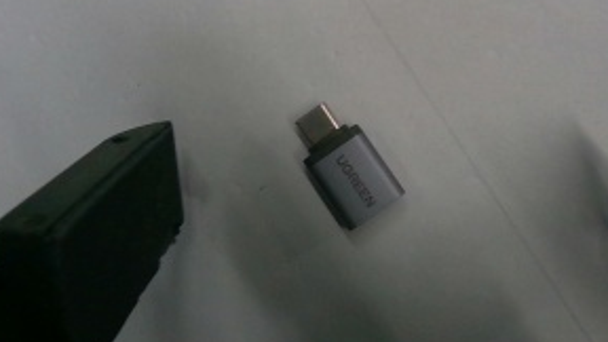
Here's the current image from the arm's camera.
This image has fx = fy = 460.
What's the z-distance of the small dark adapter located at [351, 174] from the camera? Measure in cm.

around 9.8 centimeters

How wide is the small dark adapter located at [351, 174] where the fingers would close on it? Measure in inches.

around 0.6 inches

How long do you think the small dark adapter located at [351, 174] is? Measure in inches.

around 1.0 inches

